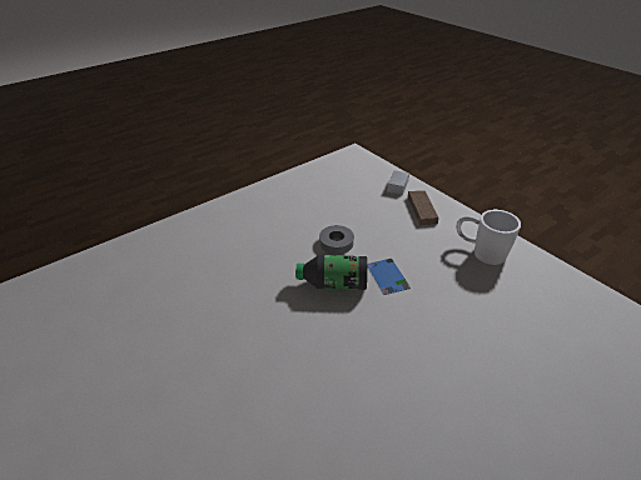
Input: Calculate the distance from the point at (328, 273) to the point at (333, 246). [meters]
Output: about 0.111 m
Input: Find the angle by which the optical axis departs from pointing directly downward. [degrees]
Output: about 50 deg
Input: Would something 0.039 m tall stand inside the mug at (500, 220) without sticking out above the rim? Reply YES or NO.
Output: YES
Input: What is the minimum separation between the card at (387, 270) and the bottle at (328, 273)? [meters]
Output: about 0.017 m
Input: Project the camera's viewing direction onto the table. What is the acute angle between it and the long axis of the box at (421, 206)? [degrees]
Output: about 5 deg
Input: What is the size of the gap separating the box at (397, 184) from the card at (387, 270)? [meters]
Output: about 0.225 m
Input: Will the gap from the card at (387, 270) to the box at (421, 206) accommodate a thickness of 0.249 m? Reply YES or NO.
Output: NO
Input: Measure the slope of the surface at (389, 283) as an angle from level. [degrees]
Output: about 0 deg
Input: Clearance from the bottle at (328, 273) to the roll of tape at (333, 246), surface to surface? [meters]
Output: about 0.053 m
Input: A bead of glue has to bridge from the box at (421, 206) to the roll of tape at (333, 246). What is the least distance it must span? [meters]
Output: about 0.153 m
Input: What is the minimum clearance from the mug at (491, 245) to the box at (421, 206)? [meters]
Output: about 0.064 m
